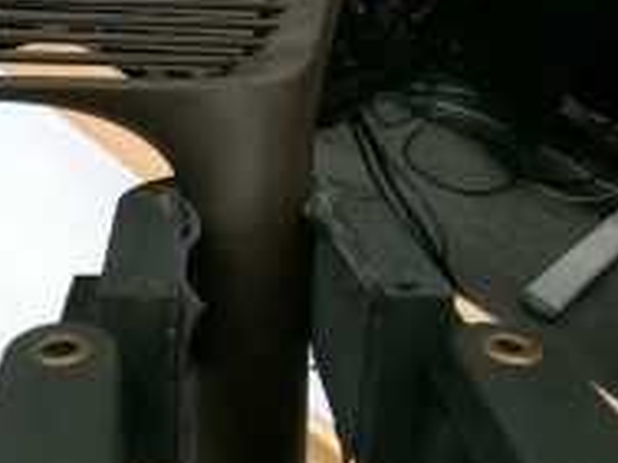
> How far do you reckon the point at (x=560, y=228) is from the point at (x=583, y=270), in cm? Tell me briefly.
The distance from the point at (x=560, y=228) to the point at (x=583, y=270) is 17.6 centimetres.
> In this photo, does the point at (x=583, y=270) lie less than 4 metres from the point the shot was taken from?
yep
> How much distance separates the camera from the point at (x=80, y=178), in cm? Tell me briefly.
The camera is separated from the point at (x=80, y=178) by 42.7 centimetres.
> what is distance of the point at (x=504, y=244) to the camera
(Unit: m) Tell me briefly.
Measured from the camera, the point at (x=504, y=244) is 1.596 metres away.
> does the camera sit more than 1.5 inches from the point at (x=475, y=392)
yep
